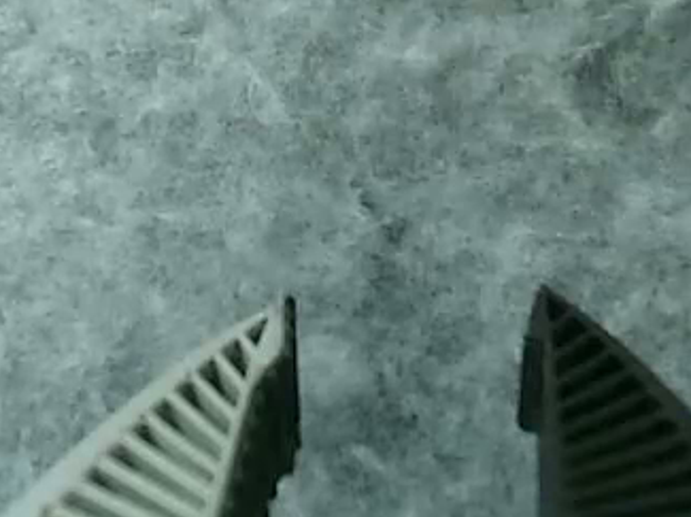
**Question:** How far away does point (209,318) sit from the point where this was shot?
**Answer:** 145 mm

**Question:** What distance separates point (602,135) from the camera?
**Answer:** 144 mm

**Question:** How far would I have to move to get from point (621,228) to point (602,135) in a straight line?
**Answer:** 15 mm

**Question:** How far from the camera would you say point (422,271) is?
**Answer:** 143 mm

